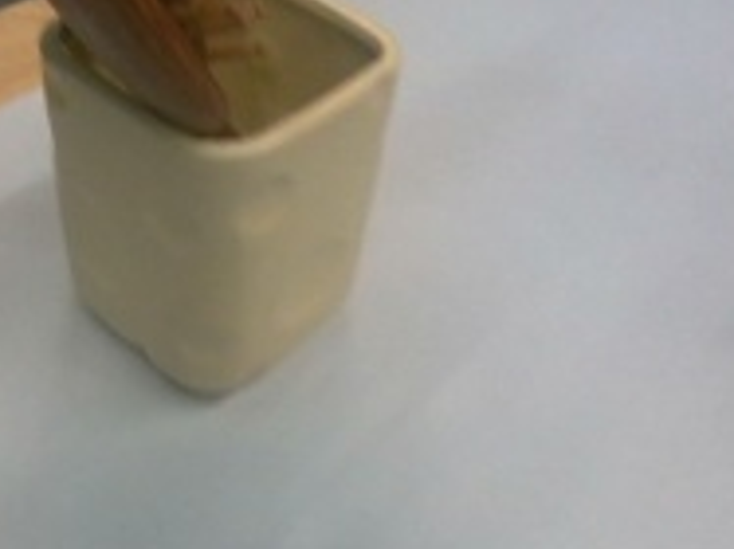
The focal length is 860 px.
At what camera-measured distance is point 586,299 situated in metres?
0.34

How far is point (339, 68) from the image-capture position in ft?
0.85

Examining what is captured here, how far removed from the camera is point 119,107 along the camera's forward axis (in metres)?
0.21

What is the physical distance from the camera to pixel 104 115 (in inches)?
8.47

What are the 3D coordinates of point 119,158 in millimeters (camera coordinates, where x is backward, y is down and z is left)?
(-221, -31, 66)

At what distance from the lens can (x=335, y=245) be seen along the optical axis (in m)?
0.27

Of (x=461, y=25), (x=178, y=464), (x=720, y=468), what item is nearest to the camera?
(x=178, y=464)

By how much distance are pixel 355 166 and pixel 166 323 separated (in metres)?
0.07

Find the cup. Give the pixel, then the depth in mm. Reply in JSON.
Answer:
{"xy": [225, 213], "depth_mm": 215}

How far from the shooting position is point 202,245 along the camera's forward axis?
0.737 ft

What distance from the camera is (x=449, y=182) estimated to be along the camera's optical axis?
1.234ft

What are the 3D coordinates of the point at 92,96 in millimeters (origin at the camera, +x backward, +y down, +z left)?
(-212, -46, 71)

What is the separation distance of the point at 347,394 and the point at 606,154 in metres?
0.19

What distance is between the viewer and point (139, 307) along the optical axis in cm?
26.5

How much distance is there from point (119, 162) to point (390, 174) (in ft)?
0.55

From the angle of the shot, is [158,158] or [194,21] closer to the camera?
[194,21]

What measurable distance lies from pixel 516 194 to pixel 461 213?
3.1 centimetres

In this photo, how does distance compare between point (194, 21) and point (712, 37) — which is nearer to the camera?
point (194, 21)
